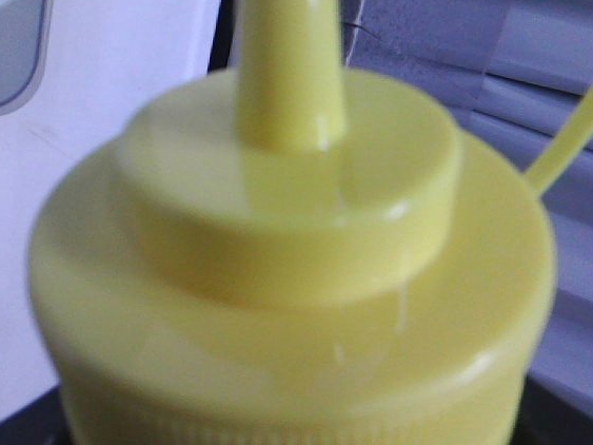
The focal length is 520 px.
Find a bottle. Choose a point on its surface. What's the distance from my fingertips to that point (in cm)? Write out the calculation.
Where the fingertips would meet: pixel (306, 356), depth ≈ 11.7 cm
Bottle: pixel (292, 281), depth ≈ 5.1 cm
Ahead = object depth − fingertip depth = 5.1 − 11.7 = -6.6 cm
Right of the fingertips ≈ -0.3 cm
Down from the fingertips ≈ -2.5 cm
Distance = √(ahead² + right² + down²) = √((-6.6)² + (-0.3)² + (-2.5)²) = 7.1 cm
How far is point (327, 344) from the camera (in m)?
0.05
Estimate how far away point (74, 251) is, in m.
0.06
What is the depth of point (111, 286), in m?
0.05
